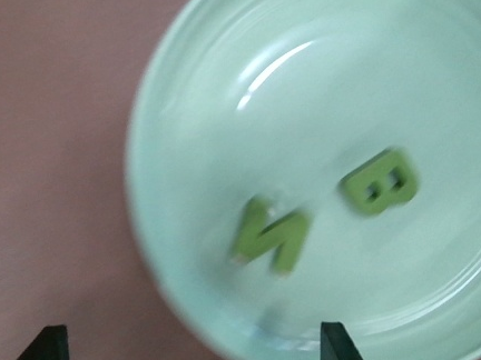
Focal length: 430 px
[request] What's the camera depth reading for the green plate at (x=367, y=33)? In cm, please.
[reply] About 18.9 cm.
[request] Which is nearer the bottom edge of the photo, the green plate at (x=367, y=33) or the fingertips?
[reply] The fingertips are nearer the bottom of the photo than the green plate at (x=367, y=33).
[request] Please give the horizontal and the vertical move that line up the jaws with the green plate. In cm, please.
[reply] 7.5 cm to the right and 11.8 cm up, roughly.
